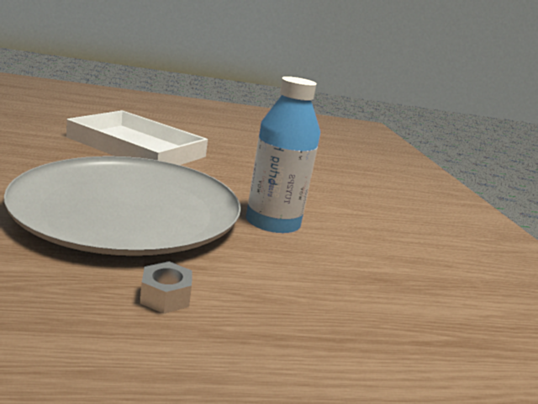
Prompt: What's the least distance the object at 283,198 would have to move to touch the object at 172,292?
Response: 12 centimeters

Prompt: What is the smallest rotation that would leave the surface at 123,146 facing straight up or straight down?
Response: 90°

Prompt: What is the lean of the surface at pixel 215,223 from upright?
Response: 76°

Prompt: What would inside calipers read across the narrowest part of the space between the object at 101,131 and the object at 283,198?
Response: 12 centimeters

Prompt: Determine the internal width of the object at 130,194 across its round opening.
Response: 20 centimeters

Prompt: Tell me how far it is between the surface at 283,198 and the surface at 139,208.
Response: 13 centimeters

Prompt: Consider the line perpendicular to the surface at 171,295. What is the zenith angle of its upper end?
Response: 89°

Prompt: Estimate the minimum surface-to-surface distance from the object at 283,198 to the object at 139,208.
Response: 1 centimeter

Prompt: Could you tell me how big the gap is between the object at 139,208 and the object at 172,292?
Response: 2 centimeters

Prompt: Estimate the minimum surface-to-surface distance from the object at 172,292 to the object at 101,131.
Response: 22 centimeters

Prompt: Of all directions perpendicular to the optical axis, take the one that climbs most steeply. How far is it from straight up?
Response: 22°

